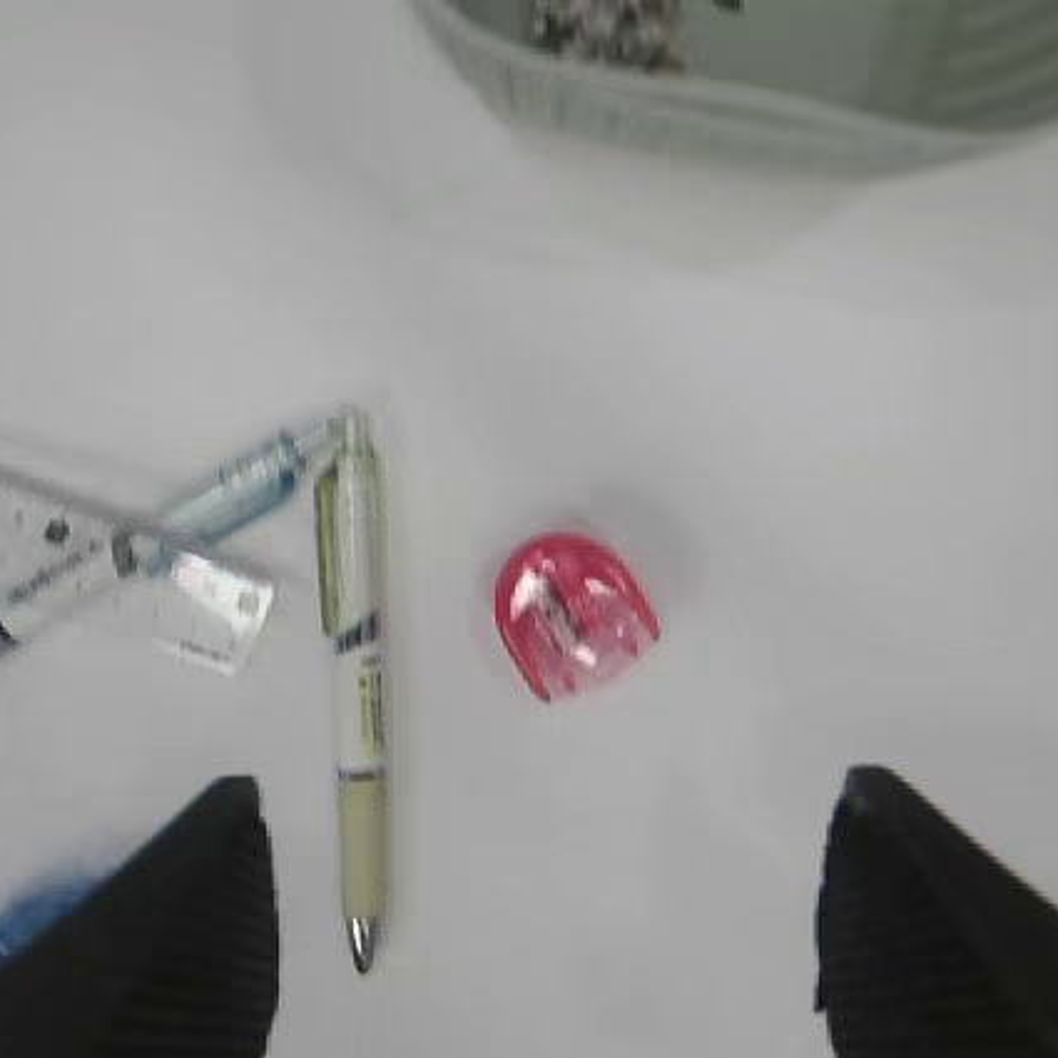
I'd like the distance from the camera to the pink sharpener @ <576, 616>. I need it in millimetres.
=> Around 305 millimetres
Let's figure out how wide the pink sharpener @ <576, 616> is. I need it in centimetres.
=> Around 3.7 centimetres
